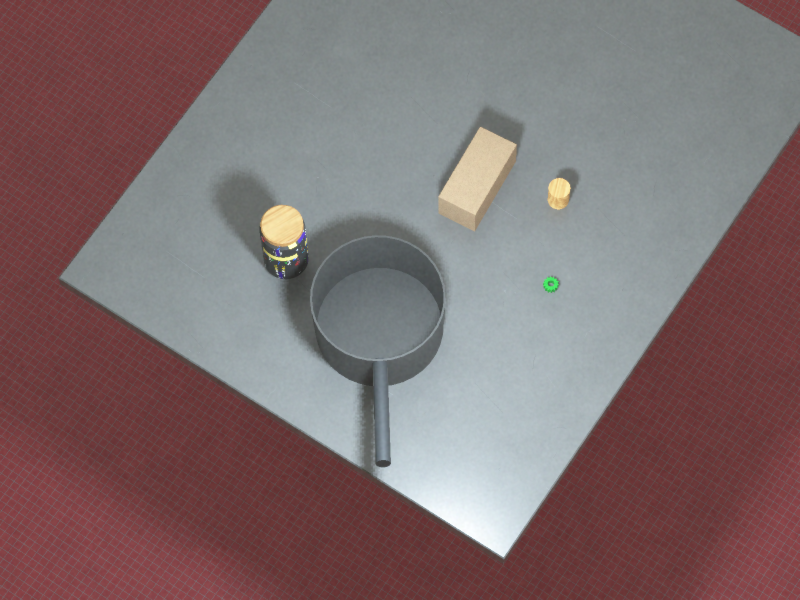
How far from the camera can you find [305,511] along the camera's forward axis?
16.527ft

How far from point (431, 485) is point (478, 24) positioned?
0.767 meters

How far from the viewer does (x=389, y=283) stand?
14.395 ft

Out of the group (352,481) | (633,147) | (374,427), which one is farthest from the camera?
(352,481)

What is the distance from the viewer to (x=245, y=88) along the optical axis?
451.8 cm

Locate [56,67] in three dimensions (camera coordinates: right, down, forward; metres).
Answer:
(-0.637, -0.431, 5.368)

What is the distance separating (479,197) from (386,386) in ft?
1.170

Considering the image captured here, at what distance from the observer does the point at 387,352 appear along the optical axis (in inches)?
171.08

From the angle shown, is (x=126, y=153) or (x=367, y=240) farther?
(x=126, y=153)

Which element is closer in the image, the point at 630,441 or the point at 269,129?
the point at 269,129

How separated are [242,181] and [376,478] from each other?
1.723 ft

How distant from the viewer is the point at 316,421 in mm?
4310

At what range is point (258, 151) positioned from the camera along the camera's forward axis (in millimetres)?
4477

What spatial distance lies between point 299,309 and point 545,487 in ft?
1.523

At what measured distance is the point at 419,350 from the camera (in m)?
4.242

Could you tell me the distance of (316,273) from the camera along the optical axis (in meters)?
4.275

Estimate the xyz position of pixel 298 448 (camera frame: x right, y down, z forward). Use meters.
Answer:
(-0.178, 0.261, 5.081)

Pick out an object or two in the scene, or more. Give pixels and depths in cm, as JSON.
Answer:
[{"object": "pot", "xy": [378, 318], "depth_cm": 436.6}, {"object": "cylinder", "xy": [558, 193], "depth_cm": 439.7}]
